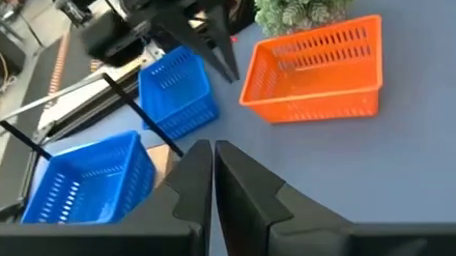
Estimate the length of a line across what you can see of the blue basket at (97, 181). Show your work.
Physical size ~ 17.6 cm
Opposite edges: (26, 209), (153, 165)
Size in the image = sqrt((153 - 26)**2 + (209 - 165)**2) = 134 px
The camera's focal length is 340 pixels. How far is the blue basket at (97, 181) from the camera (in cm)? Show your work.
Distance = focal length * physical size / size in the image = 340 * 17.6 / 134 = 44.7 cm
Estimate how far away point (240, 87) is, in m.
0.525
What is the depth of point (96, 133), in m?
0.656
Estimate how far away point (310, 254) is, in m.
0.045
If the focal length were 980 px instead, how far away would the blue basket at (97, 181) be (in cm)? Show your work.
Distance = focal length * physical size / size in the image = 980 * 17.6 / 134 = 128.7 cm
